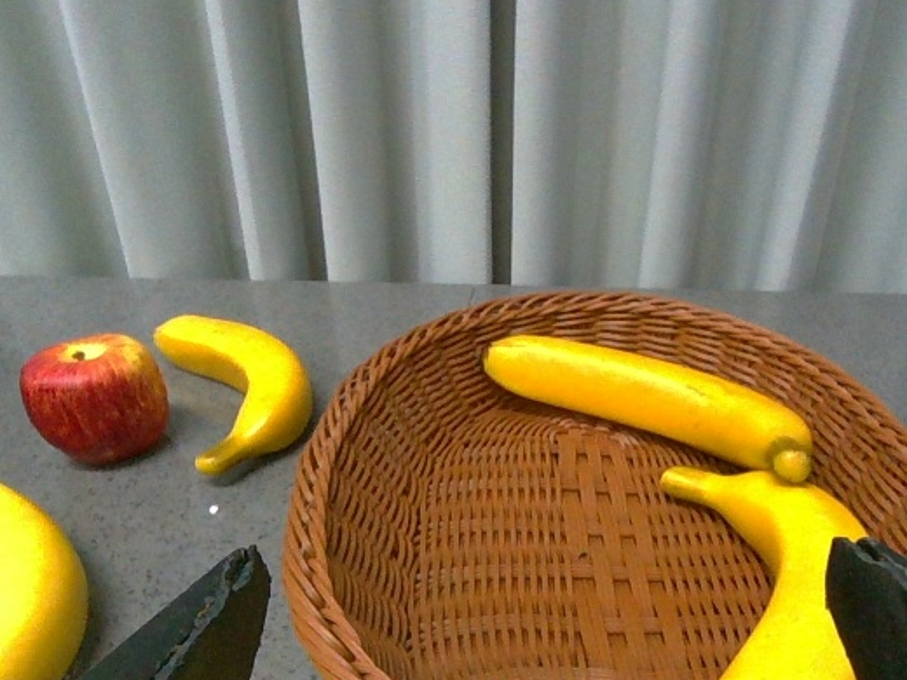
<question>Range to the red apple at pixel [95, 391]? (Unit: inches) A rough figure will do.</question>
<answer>14 in.</answer>
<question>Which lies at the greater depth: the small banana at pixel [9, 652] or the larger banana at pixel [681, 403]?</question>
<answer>The larger banana.</answer>
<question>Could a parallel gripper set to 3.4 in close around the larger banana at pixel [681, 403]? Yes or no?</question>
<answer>Yes.</answer>
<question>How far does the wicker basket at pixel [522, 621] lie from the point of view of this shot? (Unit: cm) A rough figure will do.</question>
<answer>28 cm.</answer>
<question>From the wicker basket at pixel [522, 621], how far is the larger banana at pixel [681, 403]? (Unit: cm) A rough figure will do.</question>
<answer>15 cm.</answer>
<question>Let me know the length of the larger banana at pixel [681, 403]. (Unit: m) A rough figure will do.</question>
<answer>0.17 m.</answer>
